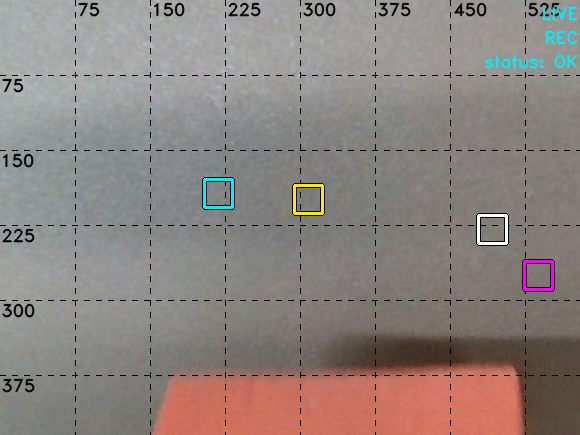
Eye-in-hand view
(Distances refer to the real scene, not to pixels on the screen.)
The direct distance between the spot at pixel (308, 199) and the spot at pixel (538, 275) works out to 0.053 m.
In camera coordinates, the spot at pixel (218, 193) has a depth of 0.189 m.
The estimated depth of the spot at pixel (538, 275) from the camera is 0.164 m.
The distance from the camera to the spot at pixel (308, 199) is 0.182 m.
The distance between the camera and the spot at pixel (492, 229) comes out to 0.165 m.
